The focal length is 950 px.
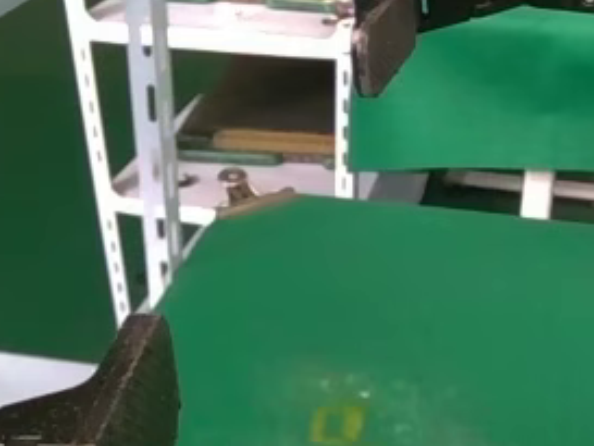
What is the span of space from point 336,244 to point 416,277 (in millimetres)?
78

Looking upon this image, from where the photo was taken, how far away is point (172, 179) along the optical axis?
0.735 metres

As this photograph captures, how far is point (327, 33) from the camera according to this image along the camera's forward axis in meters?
1.559

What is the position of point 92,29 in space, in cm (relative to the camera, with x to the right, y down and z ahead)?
(-32.4, -31.1, 160.0)

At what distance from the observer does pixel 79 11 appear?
1586 mm

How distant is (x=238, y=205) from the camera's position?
83.5 centimetres

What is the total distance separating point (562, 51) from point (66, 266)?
1.407 metres

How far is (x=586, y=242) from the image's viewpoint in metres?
0.777

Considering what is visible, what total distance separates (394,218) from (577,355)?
22.3 centimetres

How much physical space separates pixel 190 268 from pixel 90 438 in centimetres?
62.0

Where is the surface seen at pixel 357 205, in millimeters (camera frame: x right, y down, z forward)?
(56, -15, 832)

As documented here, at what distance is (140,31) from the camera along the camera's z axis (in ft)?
2.229

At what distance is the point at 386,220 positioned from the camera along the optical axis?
31.71 inches

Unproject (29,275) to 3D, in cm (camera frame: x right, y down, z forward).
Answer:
(-61.9, 12.6, 230.6)

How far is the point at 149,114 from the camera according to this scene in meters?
0.708

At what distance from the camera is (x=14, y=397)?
2.558 feet
